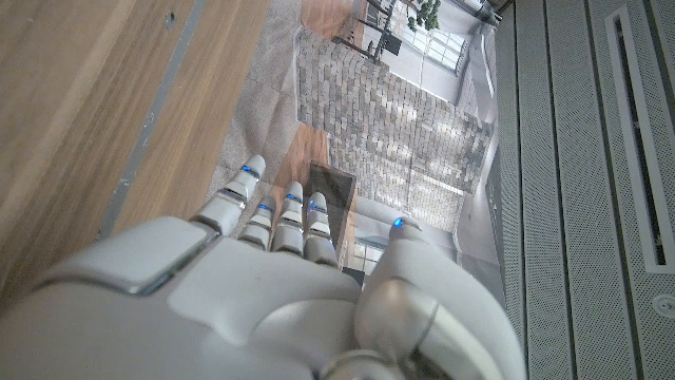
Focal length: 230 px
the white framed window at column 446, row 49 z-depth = 86.5 centimetres
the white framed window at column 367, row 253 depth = 56.9 centimetres
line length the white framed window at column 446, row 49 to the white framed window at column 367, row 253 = 77.4 centimetres
